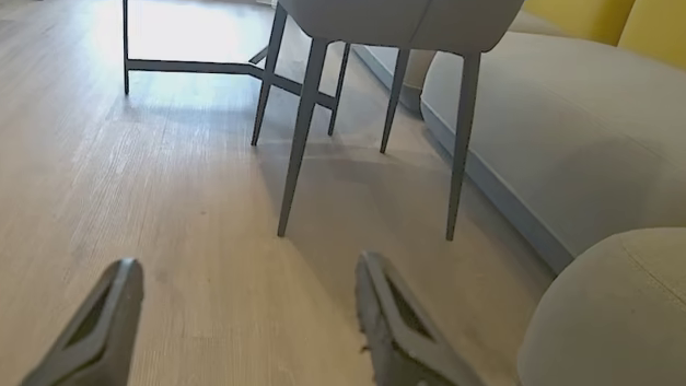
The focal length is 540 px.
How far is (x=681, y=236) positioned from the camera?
25.32 inches

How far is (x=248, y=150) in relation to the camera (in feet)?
4.99

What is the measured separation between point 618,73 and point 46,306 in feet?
4.40

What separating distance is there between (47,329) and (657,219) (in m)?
0.98

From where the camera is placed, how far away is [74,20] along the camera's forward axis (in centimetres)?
270.8

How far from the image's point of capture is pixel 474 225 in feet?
4.37

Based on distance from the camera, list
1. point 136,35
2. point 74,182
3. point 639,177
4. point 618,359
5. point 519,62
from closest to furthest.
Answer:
point 618,359 < point 639,177 < point 74,182 < point 519,62 < point 136,35

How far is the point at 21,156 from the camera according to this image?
1277 mm

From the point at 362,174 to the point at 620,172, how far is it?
0.66 meters

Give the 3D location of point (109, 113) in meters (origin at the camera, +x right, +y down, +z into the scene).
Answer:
(-0.748, -0.260, 1.632)

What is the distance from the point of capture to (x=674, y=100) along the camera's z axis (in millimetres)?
1194

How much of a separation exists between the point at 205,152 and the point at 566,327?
106.7 centimetres

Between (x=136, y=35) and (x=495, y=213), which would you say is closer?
(x=495, y=213)

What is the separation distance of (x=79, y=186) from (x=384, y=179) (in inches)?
30.94

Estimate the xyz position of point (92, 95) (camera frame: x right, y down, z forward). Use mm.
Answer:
(-859, -338, 1736)

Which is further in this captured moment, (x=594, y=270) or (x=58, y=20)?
(x=58, y=20)

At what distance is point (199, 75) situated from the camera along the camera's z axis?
82.06 inches

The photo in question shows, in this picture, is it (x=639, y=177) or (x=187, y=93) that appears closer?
(x=639, y=177)

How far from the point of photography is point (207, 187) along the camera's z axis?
129.1cm

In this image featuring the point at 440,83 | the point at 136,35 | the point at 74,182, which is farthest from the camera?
the point at 136,35

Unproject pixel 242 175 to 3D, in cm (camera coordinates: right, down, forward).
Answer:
(-26.4, -4.7, 137.5)

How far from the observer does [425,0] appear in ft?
3.19

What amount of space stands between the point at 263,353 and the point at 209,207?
1.537 ft
